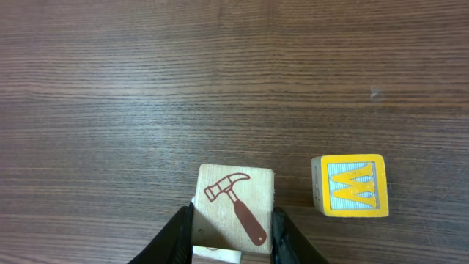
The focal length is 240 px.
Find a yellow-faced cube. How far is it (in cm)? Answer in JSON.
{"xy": [349, 175], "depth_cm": 11.8}
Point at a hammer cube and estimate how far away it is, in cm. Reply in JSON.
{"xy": [233, 199], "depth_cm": 8.9}
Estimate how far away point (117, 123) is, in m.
0.180
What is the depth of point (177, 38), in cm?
18.4
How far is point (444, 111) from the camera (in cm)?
14.2
